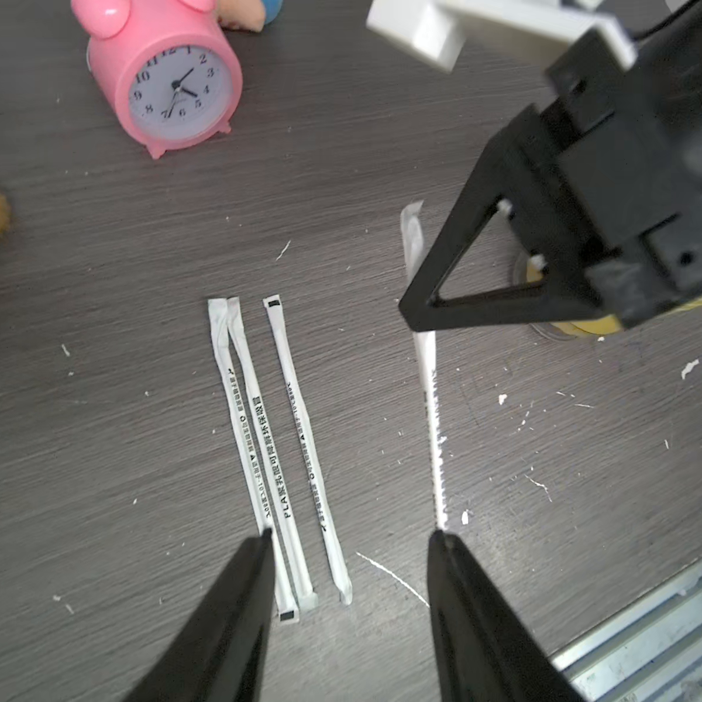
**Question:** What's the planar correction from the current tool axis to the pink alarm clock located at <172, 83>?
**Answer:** Left 133mm / up 115mm.

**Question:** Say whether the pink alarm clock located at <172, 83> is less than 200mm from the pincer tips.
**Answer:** No.

